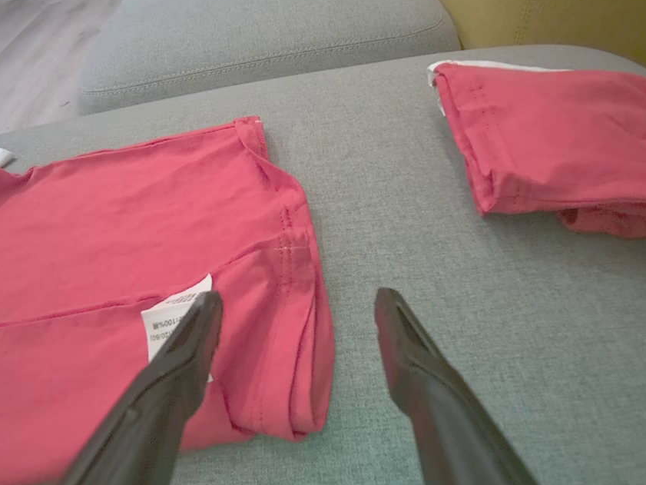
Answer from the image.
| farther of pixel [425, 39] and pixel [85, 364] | pixel [425, 39] |
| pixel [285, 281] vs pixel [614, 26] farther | pixel [614, 26] |
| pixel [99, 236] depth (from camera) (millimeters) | 226 |
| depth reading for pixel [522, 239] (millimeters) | 211 |
